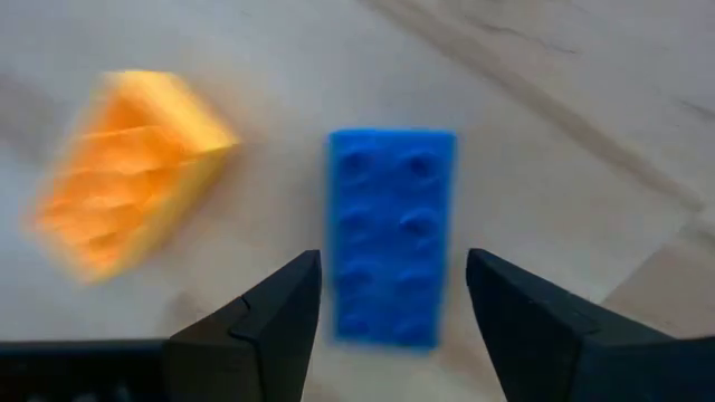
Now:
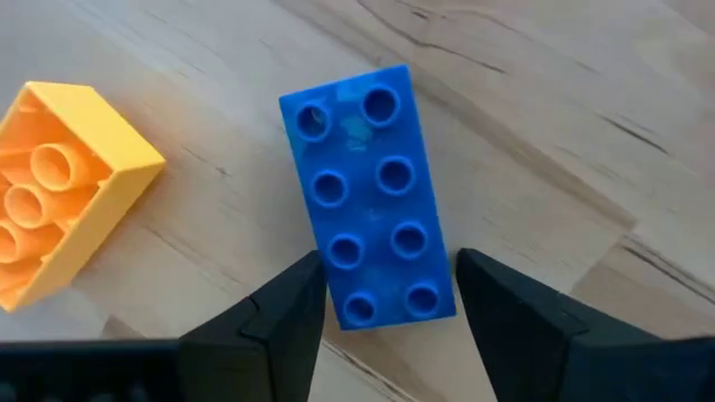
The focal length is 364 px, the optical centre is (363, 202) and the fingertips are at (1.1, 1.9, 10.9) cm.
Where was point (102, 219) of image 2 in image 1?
[179, 199]
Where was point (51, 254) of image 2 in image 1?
[133, 232]
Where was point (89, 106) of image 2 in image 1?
[172, 95]
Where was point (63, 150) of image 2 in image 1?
[146, 135]
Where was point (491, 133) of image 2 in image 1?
[552, 115]
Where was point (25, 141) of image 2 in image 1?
[113, 126]
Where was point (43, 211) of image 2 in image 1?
[128, 191]
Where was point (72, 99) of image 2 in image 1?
[157, 89]
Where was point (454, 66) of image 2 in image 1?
[523, 49]
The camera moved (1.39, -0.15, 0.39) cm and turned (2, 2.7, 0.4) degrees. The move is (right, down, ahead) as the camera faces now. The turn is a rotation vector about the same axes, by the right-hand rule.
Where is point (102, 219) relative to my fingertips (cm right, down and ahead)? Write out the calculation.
Match in image 1: (179, 199)
Lens distortion: small
Without the rotation = (179, 199) rotated by (-2, -2.7, -0.4) degrees = (157, 213)
Parallax in x = 157 − 102 = 55 px
Pixels from centre = 157 − 363 = -206 px
Depth = (focal length × move right − pixels from centre × move ahead) ÷ parallax = (364 × 1.39 − (-206) × 0.39) ÷ 55 = (505.96 − (-80.34)) ÷ 55 = 586.3 ÷ 55 = 10.7 cm
Right of the camera = (x − centre x) × depth ÷ focal length = (102 − 363) × 10.7 ÷ 364 = -7.7 cm
Down from the camera = (y − centre y) × depth ÷ focal length = (219 − 202) × 10.7 ÷ 364 = 0.5 cm
From the fingertips = (right, down, depth) − fingertips = (-7.7, 0.5, 10.7) − (1.1, 1.9, 10.9) = (-8.8, -1.4, -0.2) cm
Is that point where the fingertips would close? no
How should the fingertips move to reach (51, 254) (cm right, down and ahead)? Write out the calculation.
Match in image 1: (133, 232)
Lens distortion: small
Without the rotation = (133, 232) rotated by (-2, -2.7, -0.4) degrees = (108, 248)
Parallax in x = 108 − 51 = 57 px
Pixels from centre = 108 − 363 = -255 px
Depth = (focal length × move right − pixels from centre × move ahead) ÷ parallax = (364 × 1.39 − (-255) × 0.39) ÷ 57 = (505.96 − (-99.45)) ÷ 57 = 605.41 ÷ 57 = 10.6 cm
Right of the camera = (x − centre x) × depth ÷ focal length = (51 − 363) × 10.6 ÷ 364 = -9.1 cm
Down from the camera = (y − centre y) × depth ÷ focal length = (254 − 202) × 10.6 ÷ 364 = 1.5 cm
From the fingertips = (right, down, depth) − fingertips = (-9.1, 1.5, 10.6) − (1.1, 1.9, 10.9) = (-10.2, -0.4, -0.3) cm
Is that point where the fingertips would close? no
